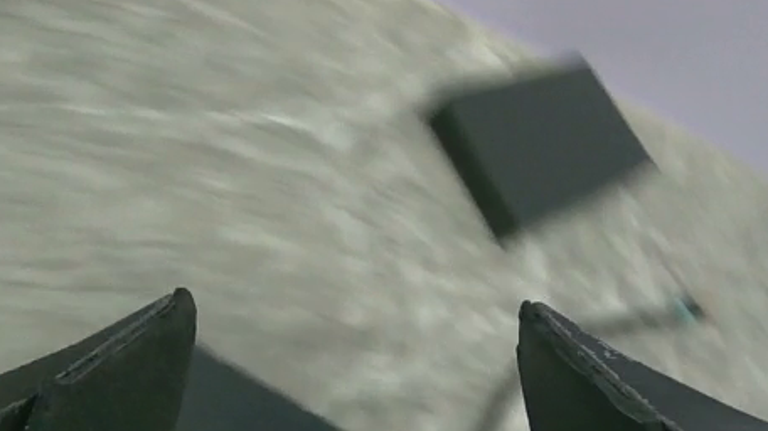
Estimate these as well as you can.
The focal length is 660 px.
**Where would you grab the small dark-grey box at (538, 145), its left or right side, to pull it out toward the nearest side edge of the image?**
right

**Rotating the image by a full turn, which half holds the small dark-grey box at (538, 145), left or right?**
right

